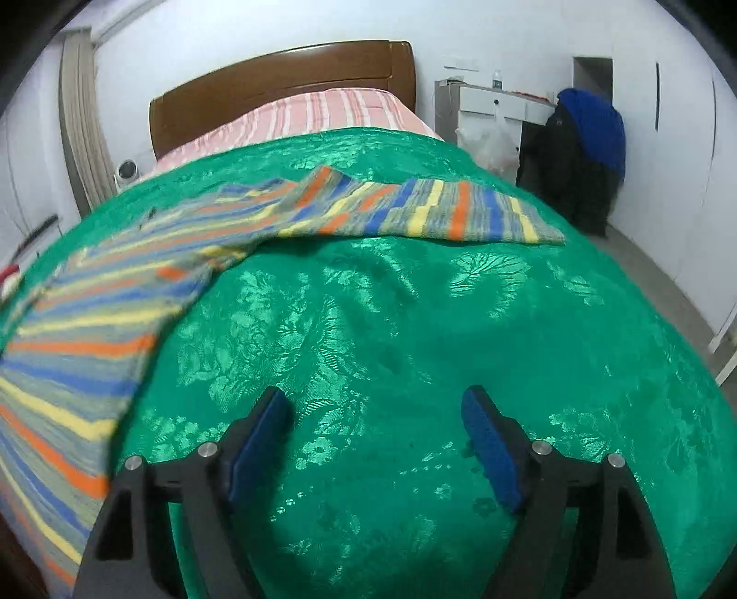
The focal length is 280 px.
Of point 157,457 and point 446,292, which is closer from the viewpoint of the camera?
point 157,457

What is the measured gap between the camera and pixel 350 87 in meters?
1.248

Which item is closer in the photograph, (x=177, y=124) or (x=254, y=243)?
(x=254, y=243)

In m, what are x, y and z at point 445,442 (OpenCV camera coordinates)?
(0.025, 0.044, 0.089)

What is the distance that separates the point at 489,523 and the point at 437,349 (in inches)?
2.88

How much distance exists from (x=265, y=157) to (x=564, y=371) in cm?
64.0

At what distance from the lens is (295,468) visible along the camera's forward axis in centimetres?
8.4

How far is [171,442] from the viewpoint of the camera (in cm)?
8.7

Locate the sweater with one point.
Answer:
(83, 322)

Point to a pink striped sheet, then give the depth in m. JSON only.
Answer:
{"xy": [313, 115], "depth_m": 1.076}

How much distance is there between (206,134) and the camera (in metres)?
1.243

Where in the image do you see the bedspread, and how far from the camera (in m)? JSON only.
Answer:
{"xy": [460, 322], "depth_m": 0.127}

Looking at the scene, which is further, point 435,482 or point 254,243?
point 254,243

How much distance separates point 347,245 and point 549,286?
0.410 feet

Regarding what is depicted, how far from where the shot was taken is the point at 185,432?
0.091 meters

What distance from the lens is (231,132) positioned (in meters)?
1.167

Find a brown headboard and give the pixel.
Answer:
(286, 74)

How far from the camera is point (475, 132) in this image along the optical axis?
115.7 centimetres

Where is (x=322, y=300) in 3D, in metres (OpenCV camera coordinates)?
(-0.027, -0.008, 0.145)

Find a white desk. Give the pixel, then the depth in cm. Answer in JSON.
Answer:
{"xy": [493, 104], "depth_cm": 104.5}

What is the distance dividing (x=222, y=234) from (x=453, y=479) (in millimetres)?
238

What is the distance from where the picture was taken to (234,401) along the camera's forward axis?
0.104 meters
